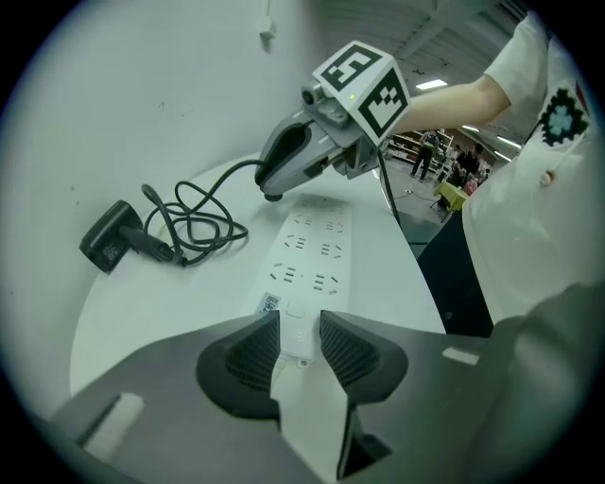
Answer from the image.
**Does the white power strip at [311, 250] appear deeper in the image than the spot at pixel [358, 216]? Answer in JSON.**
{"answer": false}

